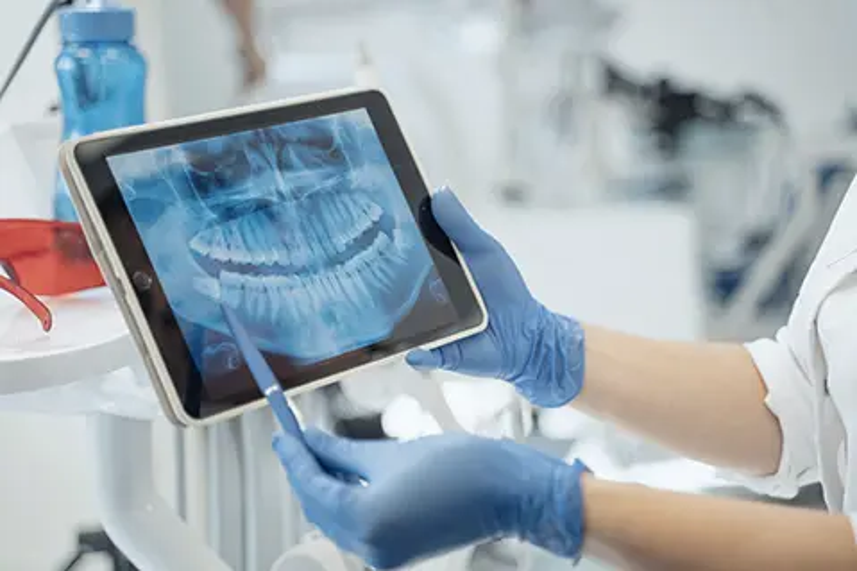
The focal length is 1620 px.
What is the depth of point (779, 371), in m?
1.162
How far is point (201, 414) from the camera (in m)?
0.914
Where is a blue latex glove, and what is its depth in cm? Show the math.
Location: (510, 321)
Opposite edges: (433, 197), (557, 405)
Apparent size = √((557 − 433)² + (405 − 197)²) = 242 px
Actual size ≈ 16.6 cm
Depth = focal length × actual size ÷ apparent size = 1620 × 16.6 ÷ 242 = 111.1 cm
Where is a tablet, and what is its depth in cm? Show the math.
Location: (269, 246)
Opposite edges: (83, 224), (469, 274)
Apparent size = √((469 − 83)² + (274 − 224)²) = 389 px
Actual size ≈ 23.3 cm
Depth = focal length × actual size ÷ apparent size = 1620 × 23.3 ÷ 389 = 97.0 cm
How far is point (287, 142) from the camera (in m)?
0.993
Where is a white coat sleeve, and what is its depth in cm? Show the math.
Location: (788, 414)
Opposite edges: (782, 328), (789, 496)
Apparent size = √((789 − 782)² + (496 − 328)²) = 168 px
Actual size ≈ 12.0 cm
Depth = focal length × actual size ÷ apparent size = 1620 × 12.0 ÷ 168 = 115.7 cm
